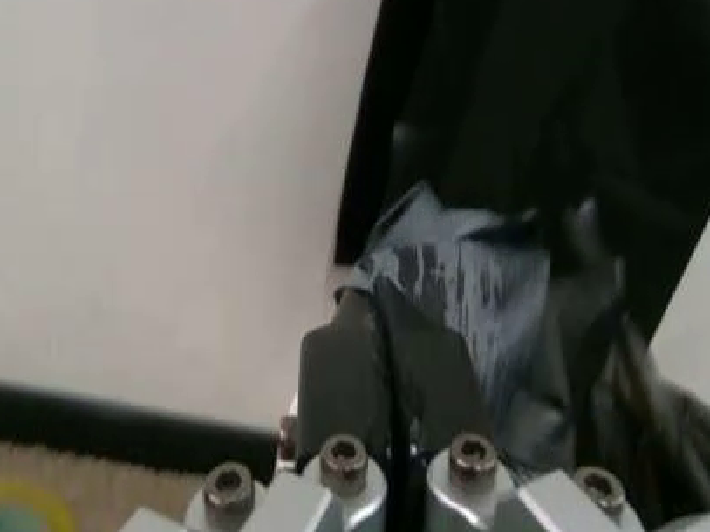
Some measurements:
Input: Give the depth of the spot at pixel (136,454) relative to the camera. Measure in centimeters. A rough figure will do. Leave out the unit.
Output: 53
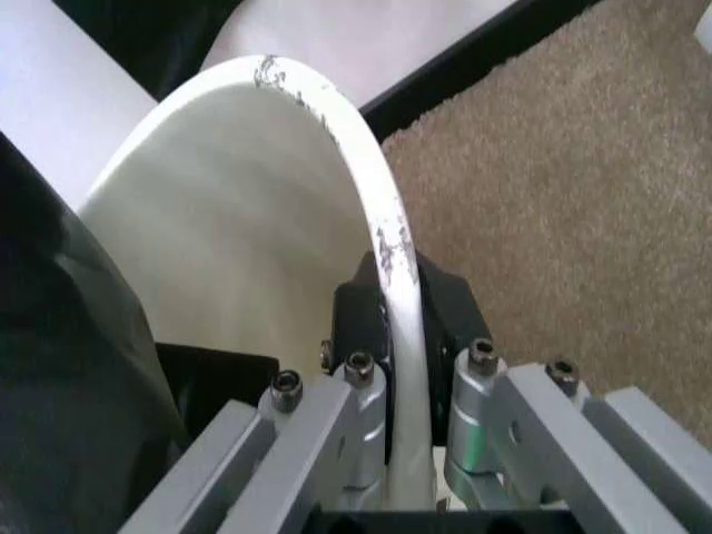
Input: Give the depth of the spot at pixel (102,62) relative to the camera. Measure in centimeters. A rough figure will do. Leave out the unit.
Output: 37
